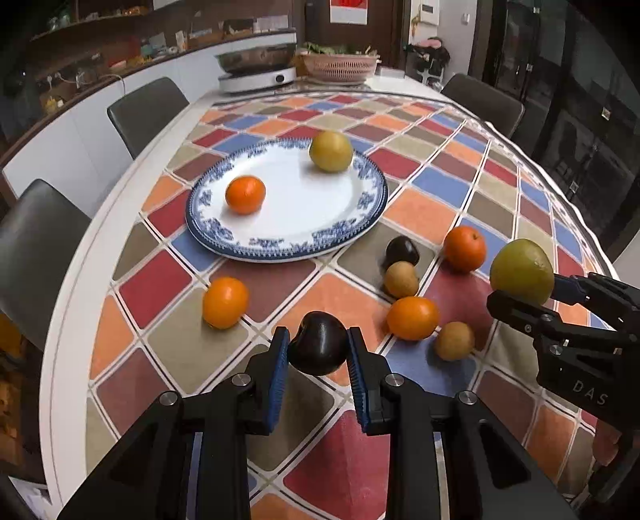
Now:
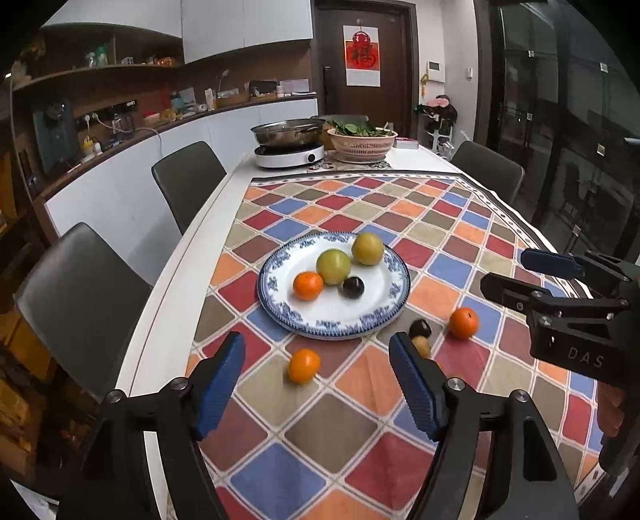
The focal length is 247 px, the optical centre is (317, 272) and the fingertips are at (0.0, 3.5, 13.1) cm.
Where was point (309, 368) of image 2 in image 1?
[229, 305]
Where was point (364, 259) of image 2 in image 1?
[325, 162]
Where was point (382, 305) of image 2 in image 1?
[346, 217]
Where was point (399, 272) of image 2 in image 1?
[373, 179]
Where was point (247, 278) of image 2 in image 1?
[181, 197]
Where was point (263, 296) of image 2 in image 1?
[190, 213]
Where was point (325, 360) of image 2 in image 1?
[259, 293]
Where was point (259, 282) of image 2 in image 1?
[190, 197]
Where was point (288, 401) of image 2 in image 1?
[205, 357]
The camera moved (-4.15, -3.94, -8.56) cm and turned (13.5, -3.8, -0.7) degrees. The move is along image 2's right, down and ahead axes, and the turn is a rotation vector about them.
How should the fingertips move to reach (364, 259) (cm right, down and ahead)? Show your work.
Same point in image 1: (325, 162)
Lens distortion: too large to triangulate
Estimated depth ≈ 35.7 cm
Right of the camera = (x - centre x) × depth / focal length = (364 - 317) × 35.7 / 247 = 6.8 cm
Down from the camera = (y - centre y) × depth / focal length = (259 - 272) × 35.7 / 247 = -1.9 cm
Offset = (right, down, depth) - fingertips = (6.8, -1.9, 35.7) - (0.0, 3.5, 13.1) = (6.8, -5.4, 22.6) cm
Between the fingers? no
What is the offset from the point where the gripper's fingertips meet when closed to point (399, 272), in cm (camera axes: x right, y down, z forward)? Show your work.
Same point in image 1: (373, 179)
Lens distortion: too large to triangulate
Estimated depth ≈ 34.7 cm
Right of the camera ≈ 12.1 cm
Down from the camera ≈ 0.0 cm
Offset = (right, down, depth) - fingertips = (12.1, 0.0, 34.7) - (0.0, 3.5, 13.1) = (12.1, -3.5, 21.6) cm
Between the fingers? no
